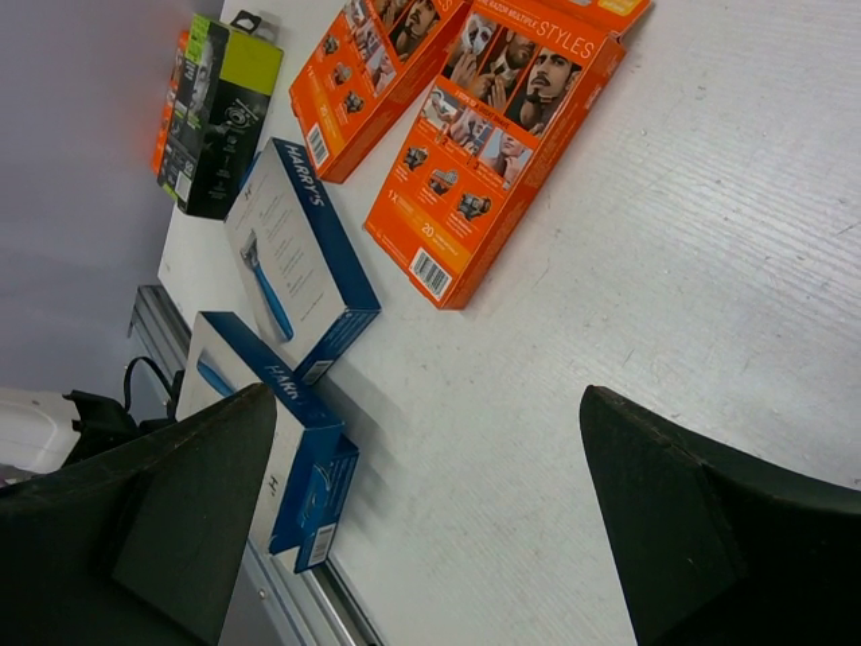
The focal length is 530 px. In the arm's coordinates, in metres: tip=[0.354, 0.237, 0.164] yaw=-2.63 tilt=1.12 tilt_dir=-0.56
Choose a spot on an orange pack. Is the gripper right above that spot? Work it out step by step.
Orange pack: pixel (530, 63)
Where the gripper would land: (645, 369)
Error right in the picture ≈ -0.047 m
Error up in the picture ≈ 0.163 m
Picture right, in the arm's axes = (cos(yaw), sin(yaw)) = (cos(-2.63), sin(-2.63)) = (-0.872, -0.490)
Picture up, in the arm's axes = (-sin(yaw), cos(yaw)) = (0.490, -0.872)
Move = error right × picture right + error up × picture up = -0.047 × (-0.872, -0.490) + 0.163 × (0.490, -0.872) = (0.121, -0.119) m
Target = tip + move = (0.354, 0.237) + (0.121, -0.119) = (0.475, 0.118) m
Length of the move = √(0.121² + (-0.119)²) = 0.170 m
Lined up (within 0.02 m)? 0.170 ≥ 0.02, so no
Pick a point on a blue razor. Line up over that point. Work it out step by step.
Blue razor: pixel (249, 252)
Where the gripper would land: (645, 369)
Error right in the picture ≈ -0.338 m
Error up in the picture ≈ 0.094 m
Picture right, in the arm's axes = (cos(yaw), sin(yaw)) = (cos(-2.63), sin(-2.63)) = (-0.872, -0.490)
Picture up, in the arm's axes = (-sin(yaw), cos(yaw)) = (0.490, -0.872)
Move = error right × picture right + error up × picture up = -0.338 × (-0.872, -0.490) + 0.094 × (0.490, -0.872) = (0.341, 0.084) m
Target = tip + move = (0.354, 0.237) + (0.341, 0.084) = (0.695, 0.321) m
Length of the move = √(0.341² + 0.084²) = 0.351 m
Already lined up (within 0.02 m)? 0.351 ≥ 0.02, so no
